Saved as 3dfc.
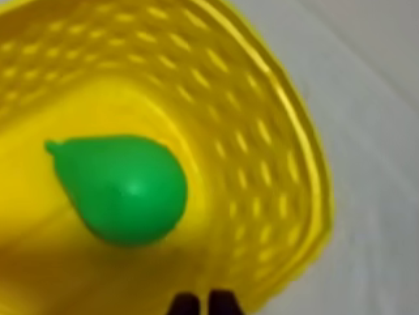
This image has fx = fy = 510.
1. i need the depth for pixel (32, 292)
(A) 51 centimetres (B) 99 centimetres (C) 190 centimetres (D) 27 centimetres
(D) 27 centimetres
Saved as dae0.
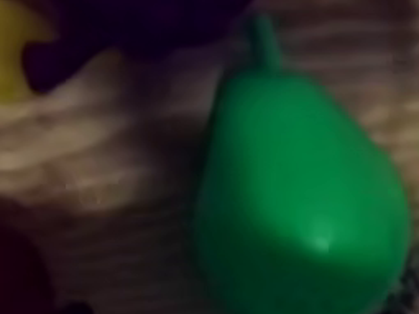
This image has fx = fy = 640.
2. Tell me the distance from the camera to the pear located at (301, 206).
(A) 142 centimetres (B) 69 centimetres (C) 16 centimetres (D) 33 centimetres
(C) 16 centimetres
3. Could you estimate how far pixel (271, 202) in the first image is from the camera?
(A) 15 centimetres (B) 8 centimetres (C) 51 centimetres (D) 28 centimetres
(D) 28 centimetres
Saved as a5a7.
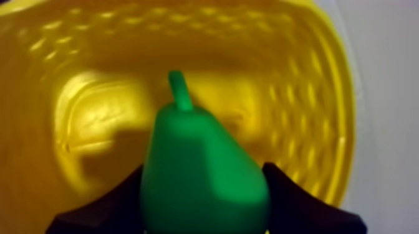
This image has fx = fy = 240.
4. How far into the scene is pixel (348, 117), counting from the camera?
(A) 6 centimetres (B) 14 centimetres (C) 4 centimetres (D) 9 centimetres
(B) 14 centimetres
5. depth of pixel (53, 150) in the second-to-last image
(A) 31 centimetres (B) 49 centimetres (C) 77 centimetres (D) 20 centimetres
(D) 20 centimetres
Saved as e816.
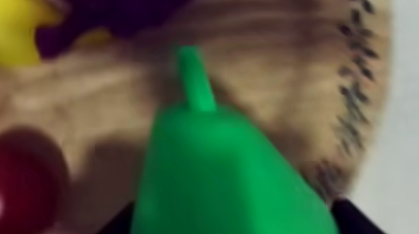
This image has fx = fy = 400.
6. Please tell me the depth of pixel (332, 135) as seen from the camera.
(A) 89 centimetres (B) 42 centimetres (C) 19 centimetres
(C) 19 centimetres
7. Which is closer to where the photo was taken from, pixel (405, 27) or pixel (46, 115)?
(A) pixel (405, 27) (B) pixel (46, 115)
(B) pixel (46, 115)
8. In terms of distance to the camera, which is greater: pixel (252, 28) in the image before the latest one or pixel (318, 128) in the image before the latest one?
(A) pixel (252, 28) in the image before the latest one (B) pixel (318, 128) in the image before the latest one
(B) pixel (318, 128) in the image before the latest one
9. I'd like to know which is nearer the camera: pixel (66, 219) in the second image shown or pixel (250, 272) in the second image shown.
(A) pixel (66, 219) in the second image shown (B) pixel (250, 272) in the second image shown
(B) pixel (250, 272) in the second image shown
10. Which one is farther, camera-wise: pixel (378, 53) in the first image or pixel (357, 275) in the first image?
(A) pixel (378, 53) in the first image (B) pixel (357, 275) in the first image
(A) pixel (378, 53) in the first image
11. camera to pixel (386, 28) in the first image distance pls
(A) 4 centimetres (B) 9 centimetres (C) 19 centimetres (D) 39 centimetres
(D) 39 centimetres
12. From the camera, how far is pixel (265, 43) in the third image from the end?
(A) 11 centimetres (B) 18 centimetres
(B) 18 centimetres
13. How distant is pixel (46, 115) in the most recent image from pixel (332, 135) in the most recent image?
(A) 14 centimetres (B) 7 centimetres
(A) 14 centimetres
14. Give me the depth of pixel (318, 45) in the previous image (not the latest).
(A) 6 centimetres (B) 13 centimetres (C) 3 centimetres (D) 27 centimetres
(B) 13 centimetres
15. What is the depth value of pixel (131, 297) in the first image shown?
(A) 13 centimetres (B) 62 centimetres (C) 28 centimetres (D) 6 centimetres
(C) 28 centimetres
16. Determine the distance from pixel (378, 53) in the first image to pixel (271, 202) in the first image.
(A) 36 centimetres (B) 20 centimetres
(B) 20 centimetres
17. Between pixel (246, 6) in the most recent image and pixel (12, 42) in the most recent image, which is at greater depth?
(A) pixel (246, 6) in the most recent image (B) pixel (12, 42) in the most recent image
(A) pixel (246, 6) in the most recent image
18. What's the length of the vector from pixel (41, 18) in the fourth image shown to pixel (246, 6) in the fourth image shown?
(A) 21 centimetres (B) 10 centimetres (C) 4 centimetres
(B) 10 centimetres
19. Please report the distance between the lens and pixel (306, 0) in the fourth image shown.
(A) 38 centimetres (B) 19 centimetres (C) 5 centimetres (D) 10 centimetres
(B) 19 centimetres
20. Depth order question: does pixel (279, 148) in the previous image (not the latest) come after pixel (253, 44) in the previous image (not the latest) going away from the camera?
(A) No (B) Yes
(B) Yes
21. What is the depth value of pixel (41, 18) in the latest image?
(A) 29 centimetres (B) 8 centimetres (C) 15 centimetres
(C) 15 centimetres
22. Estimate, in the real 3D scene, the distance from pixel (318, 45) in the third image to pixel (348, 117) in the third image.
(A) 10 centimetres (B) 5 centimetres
(B) 5 centimetres
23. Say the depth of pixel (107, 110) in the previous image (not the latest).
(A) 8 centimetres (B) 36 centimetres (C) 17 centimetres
(C) 17 centimetres
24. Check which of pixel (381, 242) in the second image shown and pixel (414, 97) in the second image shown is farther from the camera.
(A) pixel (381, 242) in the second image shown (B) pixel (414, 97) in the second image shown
(B) pixel (414, 97) in the second image shown
